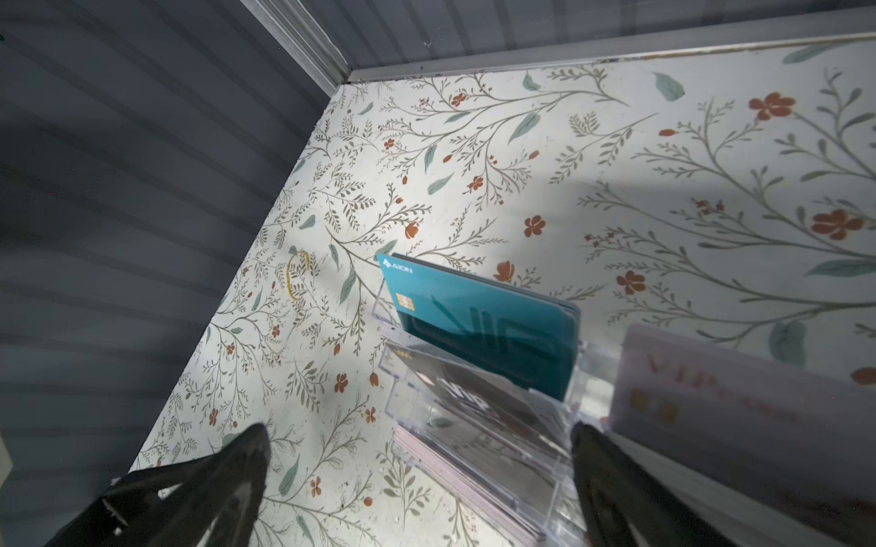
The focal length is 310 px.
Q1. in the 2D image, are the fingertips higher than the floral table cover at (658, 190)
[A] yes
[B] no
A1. [B]

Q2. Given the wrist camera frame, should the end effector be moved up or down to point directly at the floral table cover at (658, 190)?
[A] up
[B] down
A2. [A]

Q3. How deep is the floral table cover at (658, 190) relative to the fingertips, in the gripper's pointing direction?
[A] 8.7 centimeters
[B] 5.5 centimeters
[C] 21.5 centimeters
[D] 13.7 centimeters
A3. [D]

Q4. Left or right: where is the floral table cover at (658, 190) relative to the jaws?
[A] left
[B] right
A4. [B]

